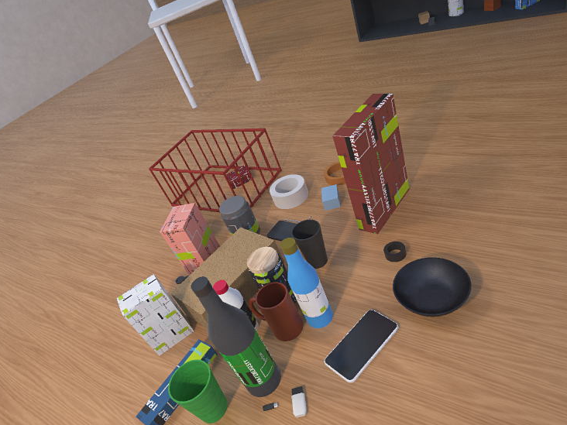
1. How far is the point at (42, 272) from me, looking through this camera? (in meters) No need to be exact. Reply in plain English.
Along the camera's viewing axis, the point at (42, 272) is 1.44 m out.
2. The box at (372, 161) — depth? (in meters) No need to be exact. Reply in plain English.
The box at (372, 161) has a depth from the camera of 0.96 m.
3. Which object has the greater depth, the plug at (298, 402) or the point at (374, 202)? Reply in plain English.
For the plug at (298, 402) versus the point at (374, 202), the deeper object is the point at (374, 202).
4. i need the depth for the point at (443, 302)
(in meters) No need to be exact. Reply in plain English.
The depth at the point at (443, 302) is 0.84 m.
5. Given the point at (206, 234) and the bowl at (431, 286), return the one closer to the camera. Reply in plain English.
In the depth comparison of the point at (206, 234) and the bowl at (431, 286), the closer one is the bowl at (431, 286).
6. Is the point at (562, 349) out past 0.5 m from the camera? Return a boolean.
true
